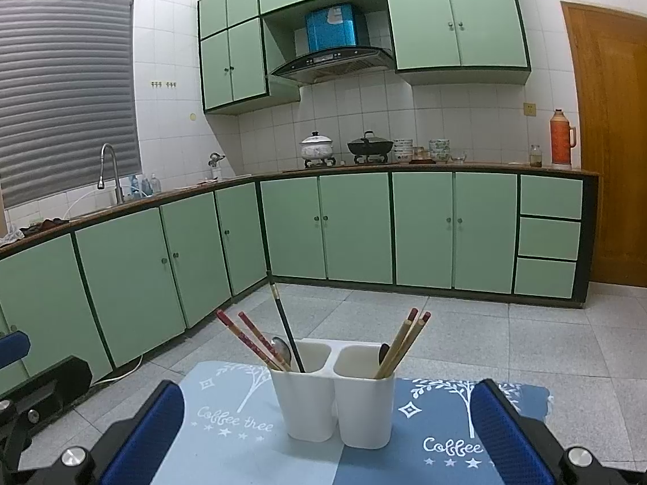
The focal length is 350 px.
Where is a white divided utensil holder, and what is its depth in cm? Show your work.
Pixel: (337, 388)
Endpoints: (274, 389), (393, 397)
Size in the image = sqrt((393 - 274)**2 + (397 - 389)**2) = 119 px
Real size ~ 14.2 cm
Distance = focal length * real size / size in the image = 350 * 14.2 / 119 = 41.8 cm
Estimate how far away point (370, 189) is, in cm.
198.4
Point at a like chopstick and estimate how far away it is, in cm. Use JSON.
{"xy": [274, 366], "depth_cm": 40.0}
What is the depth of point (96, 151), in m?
1.670
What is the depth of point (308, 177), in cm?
212.6
